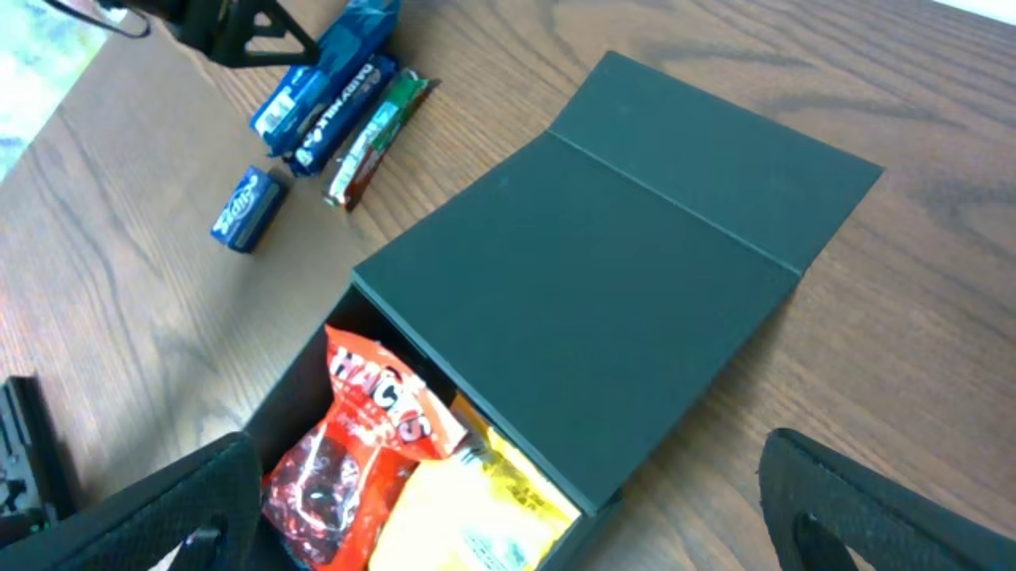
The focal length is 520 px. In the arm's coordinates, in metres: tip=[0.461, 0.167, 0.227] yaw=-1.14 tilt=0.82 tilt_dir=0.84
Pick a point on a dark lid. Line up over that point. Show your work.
Dark lid: at (583, 292)
Where the gripper would land: (642, 456)
Gap right in the image ≈ -0.032 m
Gap up in the image ≈ 0.092 m
Image right, in the arm's axes = (cos(yaw), sin(yaw)) = (cos(-1.14), sin(-1.14)) = (0.418, -0.909)
Image up, in the arm's axes = (-sin(yaw), cos(yaw)) = (0.909, 0.418)
Move = gap right * image right + gap up * image up = -0.032 * (0.418, -0.909) + 0.092 * (0.909, 0.418) = (0.070, 0.068) m
Goal = tip + move = (0.461, 0.167) + (0.070, 0.068) = (0.531, 0.235) m
Distance to move = sqrt(0.070^2 + 0.068^2) = 0.098 m
Lined up to begin with (within 0.02 m)? 0.098 >= 0.02, so no
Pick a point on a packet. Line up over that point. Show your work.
Packet: at (386, 429)
Where the gripper would land: (642, 456)
Gap right in the image ≈ -0.157 m
Gap up in the image ≈ 0.014 m
Image right, in the arm's axes = (cos(yaw), sin(yaw)) = (cos(-1.14), sin(-1.14)) = (0.418, -0.909)
Image up, in the arm's axes = (-sin(yaw), cos(yaw)) = (0.909, 0.418)
Move = gap right * image right + gap up * image up = -0.157 * (0.418, -0.909) + 0.014 * (0.909, 0.418) = (-0.053, 0.149) m
Goal = tip + move = (0.461, 0.167) + (-0.053, 0.149) = (0.408, 0.316) m
Distance to move = sqrt((-0.053)^2 + 0.149^2) = 0.158 m
Lined up to begin with (within 0.02 m)? 0.158 >= 0.02, so no
